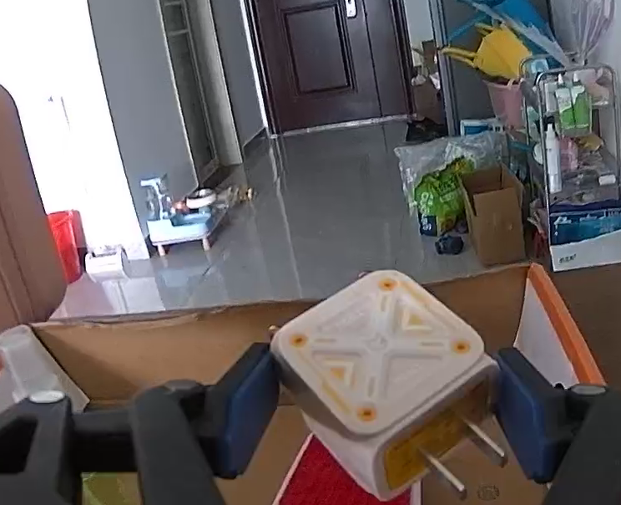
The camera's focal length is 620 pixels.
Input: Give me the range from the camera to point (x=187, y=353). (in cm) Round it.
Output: 38
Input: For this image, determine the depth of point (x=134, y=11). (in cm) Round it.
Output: 289
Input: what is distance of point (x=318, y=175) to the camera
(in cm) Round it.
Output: 366
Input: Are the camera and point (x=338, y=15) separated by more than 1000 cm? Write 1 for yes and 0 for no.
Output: 0
